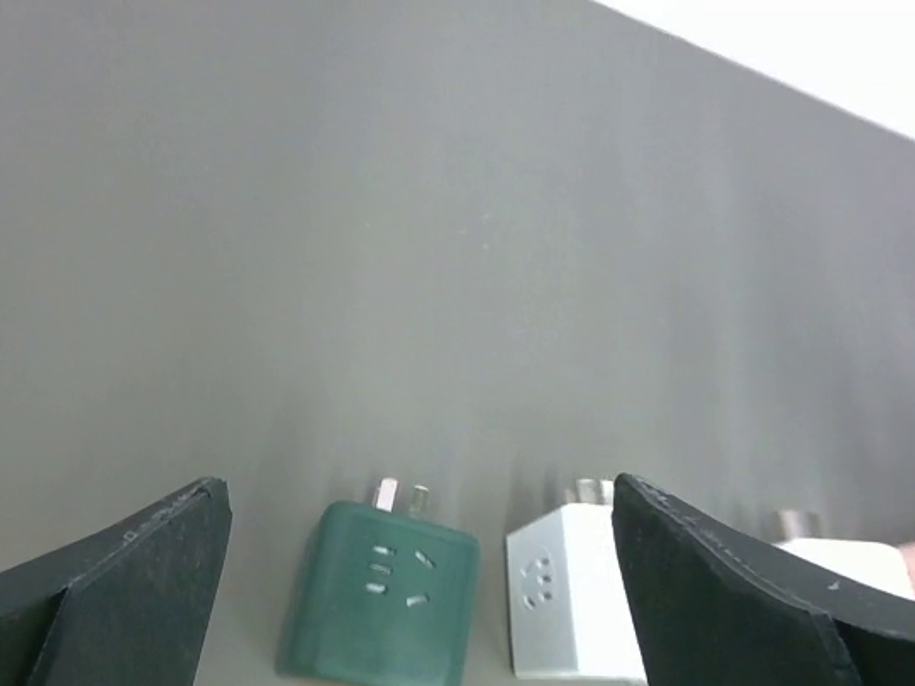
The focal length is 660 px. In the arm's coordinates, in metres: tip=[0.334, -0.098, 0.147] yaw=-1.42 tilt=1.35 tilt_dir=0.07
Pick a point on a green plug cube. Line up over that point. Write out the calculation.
Green plug cube: at (380, 617)
Going straight down, the gripper lands at: (344, 569)
Error right in the picture ≈ 0.012 m
Error up in the picture ≈ -0.015 m
Picture right, in the arm's axes = (cos(yaw), sin(yaw)) = (cos(-1.42), sin(-1.42)) = (0.150, -0.989)
Picture up, in the arm's axes = (-sin(yaw), cos(yaw)) = (0.989, 0.150)
Move = error right · picture right + error up · picture up = 0.012 · (0.150, -0.989) + (-0.015) · (0.989, 0.150) = (-0.013, -0.014) m
Target = tip + move = (0.334, -0.098) + (-0.013, -0.014) = (0.321, -0.112) m
Length of the move = √((-0.013)² + (-0.014)²) = 0.019 m
Lined up already (within 0.02 m)? 0.019 < 0.02, so yes
